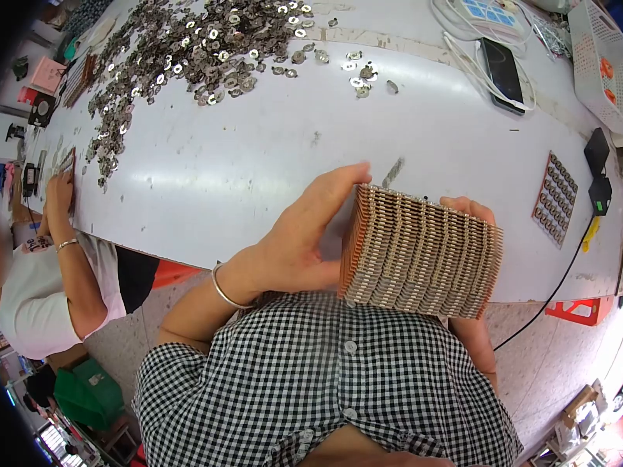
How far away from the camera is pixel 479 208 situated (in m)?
0.168

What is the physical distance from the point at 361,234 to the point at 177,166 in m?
0.315

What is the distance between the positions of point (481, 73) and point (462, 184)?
212mm

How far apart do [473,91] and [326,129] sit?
0.819ft

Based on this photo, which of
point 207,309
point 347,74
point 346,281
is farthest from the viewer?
point 347,74

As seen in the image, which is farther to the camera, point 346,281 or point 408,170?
point 408,170

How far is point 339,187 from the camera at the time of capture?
7.44 inches

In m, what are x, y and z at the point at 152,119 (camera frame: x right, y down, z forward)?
(-0.297, -0.202, 0.330)

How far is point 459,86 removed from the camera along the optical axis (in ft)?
0.875

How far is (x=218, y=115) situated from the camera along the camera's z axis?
1.026 feet

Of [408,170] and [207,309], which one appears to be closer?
[207,309]

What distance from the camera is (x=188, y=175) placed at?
321 millimetres

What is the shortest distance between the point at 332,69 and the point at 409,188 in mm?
207

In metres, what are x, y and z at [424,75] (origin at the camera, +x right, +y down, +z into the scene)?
(0.164, -0.240, 0.274)

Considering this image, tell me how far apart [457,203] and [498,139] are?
191 mm

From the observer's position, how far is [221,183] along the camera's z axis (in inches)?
12.46

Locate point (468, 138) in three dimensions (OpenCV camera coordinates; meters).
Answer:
(0.222, -0.137, 0.271)

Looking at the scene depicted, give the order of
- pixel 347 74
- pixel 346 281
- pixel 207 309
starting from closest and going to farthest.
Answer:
pixel 346 281 < pixel 207 309 < pixel 347 74

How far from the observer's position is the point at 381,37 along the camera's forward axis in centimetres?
27.6

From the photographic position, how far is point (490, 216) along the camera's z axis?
0.165m

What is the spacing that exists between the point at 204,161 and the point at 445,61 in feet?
1.344

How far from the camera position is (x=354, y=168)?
0.188 meters
